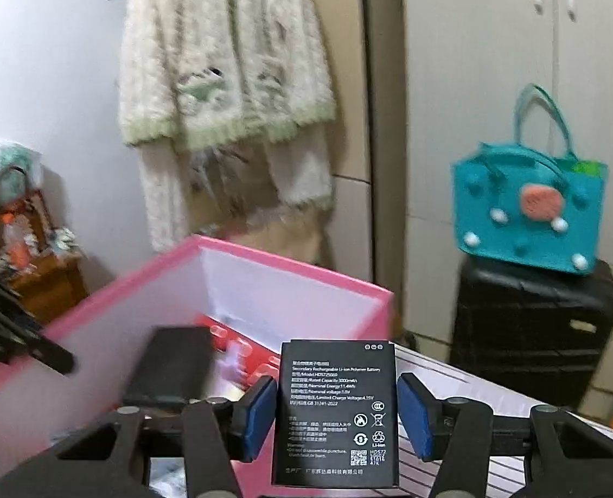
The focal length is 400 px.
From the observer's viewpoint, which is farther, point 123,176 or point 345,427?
point 123,176

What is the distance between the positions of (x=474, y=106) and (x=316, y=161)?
534 millimetres

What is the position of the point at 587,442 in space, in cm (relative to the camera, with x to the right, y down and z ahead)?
(6.0, 4.0, 6.3)

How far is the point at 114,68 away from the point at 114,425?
1569 mm

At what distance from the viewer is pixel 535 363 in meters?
0.734

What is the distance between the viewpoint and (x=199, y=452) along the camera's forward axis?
0.069 meters

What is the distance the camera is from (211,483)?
0.192 feet

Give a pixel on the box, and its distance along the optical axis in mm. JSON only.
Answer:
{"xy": [287, 271], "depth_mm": 332}

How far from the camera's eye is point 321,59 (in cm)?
102.0

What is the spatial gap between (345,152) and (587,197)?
761mm

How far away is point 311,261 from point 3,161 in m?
1.067

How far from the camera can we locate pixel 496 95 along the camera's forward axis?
78.7cm

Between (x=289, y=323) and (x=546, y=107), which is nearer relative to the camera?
(x=289, y=323)

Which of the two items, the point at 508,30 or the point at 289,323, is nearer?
the point at 289,323

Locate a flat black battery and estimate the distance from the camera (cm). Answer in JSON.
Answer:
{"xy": [335, 404], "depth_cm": 12.2}

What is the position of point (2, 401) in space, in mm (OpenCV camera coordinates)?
(-236, 106, 228)

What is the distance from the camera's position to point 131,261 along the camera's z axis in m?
1.573

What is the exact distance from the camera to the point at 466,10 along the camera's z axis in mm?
740

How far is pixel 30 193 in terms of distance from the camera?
1103 mm
